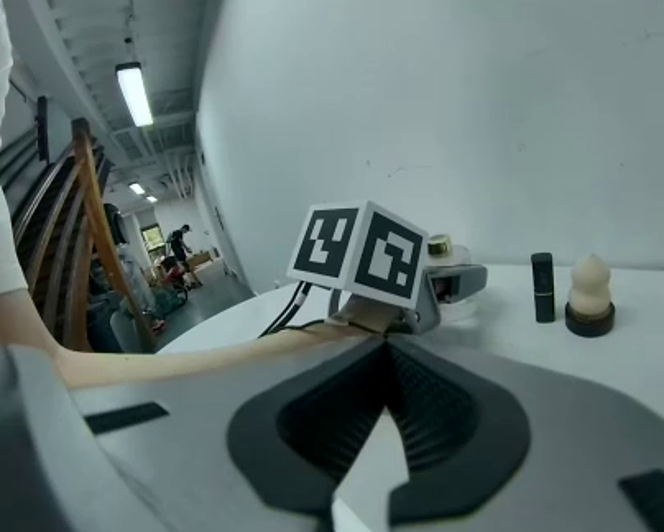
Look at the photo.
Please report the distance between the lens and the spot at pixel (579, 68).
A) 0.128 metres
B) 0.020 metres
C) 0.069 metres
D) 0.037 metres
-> A
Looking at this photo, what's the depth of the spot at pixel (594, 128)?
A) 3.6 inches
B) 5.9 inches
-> B
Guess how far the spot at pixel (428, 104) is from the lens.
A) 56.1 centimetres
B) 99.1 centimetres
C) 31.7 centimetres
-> C
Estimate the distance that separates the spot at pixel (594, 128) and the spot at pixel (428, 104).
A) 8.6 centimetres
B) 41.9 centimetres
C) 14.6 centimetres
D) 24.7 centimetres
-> D
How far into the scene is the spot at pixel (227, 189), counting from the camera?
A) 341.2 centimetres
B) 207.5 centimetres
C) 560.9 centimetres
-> B
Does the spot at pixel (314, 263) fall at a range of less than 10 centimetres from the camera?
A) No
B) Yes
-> A
